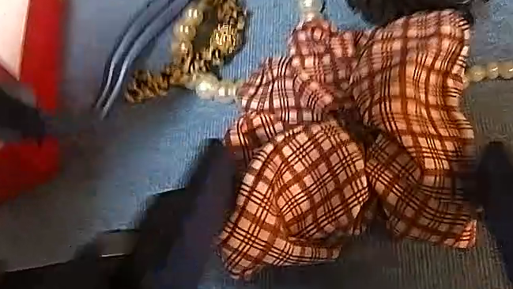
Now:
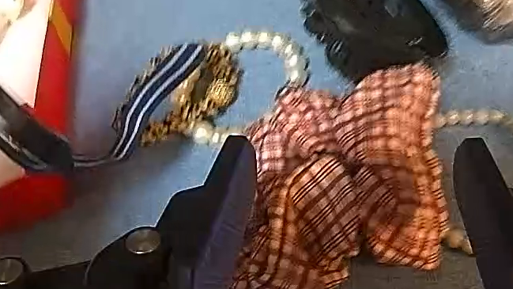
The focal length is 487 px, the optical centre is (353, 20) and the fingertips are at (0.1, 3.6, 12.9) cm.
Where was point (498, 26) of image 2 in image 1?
out of view
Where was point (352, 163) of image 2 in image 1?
[369, 127]
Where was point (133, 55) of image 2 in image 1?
out of view
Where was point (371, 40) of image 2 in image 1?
out of view
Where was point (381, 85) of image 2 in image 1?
[403, 34]
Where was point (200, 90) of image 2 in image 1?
[203, 37]
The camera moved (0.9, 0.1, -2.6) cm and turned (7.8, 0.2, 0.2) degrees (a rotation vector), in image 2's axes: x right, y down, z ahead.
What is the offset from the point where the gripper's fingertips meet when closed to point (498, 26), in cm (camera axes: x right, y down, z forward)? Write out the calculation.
Same point in image 1: out of view, so can't triangulate
Depth ≈ 19.9 cm
Right of the camera ≈ 6.1 cm
Down from the camera ≈ 0.2 cm
From the fingertips = (right, down, depth) - fingertips = (6.1, 0.2, 19.9) - (0.1, 3.6, 12.9) = (6.0, -3.4, 7.0) cm
Between the fingers? no
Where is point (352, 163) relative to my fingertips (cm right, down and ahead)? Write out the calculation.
Same point in image 1: (369, 127)
Lens distortion: small
Without the rotation = (369, 127) rotated by (-7.8, -0.2, -0.2) degrees = (368, 199)
Parallax in y = 199 - 163 = 36 px
Pixels from centre = 199 - 20 = 179 px
Depth = (focal length · move down - pixels from centre · move ahead) / parallax = (487 · 0.1 - 179 · (-2.6)) / 36 = (48.7 - (-465.4)) / 36 = 514.1 / 36 = 14.3 cm
Right of the camera = (x - centre x) · depth / focal length = (352 - 353) · 14.3 / 487 = 0.0 cm
Down from the camera = (y - centre y) · depth / focal length = (163 - 20) · 14.3 / 487 = 4.2 cm
From the fingertips = (right, down, depth) - fingertips = (0.0, 4.2, 14.3) - (0.1, 3.6, 12.9) = (-0.1, 0.6, 1.4) cm
Between the fingers? maybe
